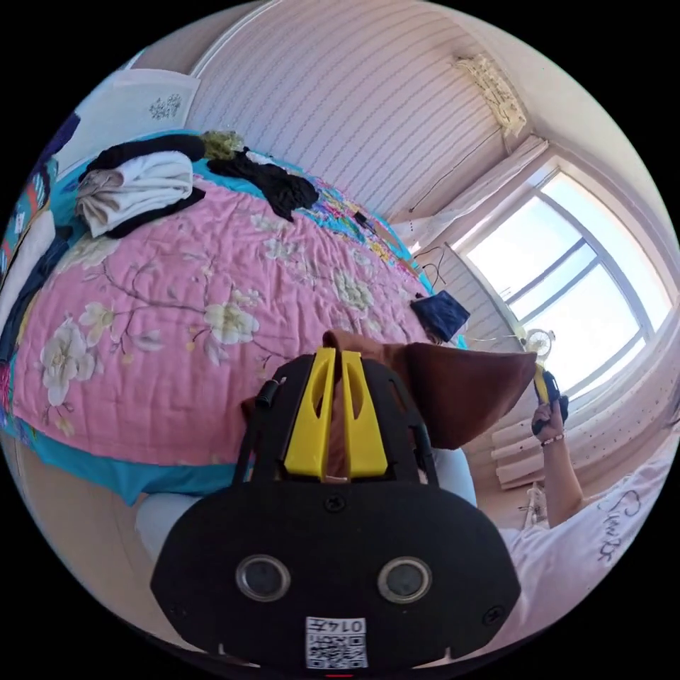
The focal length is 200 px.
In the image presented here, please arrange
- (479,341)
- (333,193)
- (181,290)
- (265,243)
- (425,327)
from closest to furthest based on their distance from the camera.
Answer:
1. (181,290)
2. (265,243)
3. (425,327)
4. (333,193)
5. (479,341)

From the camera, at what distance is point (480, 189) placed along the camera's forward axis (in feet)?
4.496

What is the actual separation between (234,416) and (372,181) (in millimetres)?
2213

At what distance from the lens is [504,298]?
1595 mm

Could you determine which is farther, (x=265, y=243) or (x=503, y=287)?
(x=503, y=287)

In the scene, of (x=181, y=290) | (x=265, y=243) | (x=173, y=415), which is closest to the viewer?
(x=173, y=415)

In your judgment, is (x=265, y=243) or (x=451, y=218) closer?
(x=265, y=243)

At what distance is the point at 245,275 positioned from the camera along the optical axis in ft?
1.292

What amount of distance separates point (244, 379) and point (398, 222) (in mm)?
2400

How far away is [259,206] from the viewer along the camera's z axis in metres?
0.589

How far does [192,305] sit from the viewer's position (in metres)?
0.280

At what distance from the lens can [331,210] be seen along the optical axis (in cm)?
103.4

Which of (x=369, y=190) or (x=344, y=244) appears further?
(x=369, y=190)

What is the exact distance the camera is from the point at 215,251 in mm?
367

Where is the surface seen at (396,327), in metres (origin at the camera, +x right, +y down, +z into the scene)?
(0.186, -0.067, 0.676)

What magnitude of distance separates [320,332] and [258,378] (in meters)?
0.190

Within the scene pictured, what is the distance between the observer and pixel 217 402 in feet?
0.813

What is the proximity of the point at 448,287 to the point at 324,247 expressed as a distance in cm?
173.2

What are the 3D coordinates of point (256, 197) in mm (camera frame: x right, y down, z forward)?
(-346, -602, 626)

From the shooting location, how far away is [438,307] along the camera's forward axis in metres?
0.925

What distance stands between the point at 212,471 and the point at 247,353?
0.195 metres

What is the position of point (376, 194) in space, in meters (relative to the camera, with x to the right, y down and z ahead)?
(0.348, -1.572, 1.692)

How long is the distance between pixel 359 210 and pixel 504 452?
2325mm
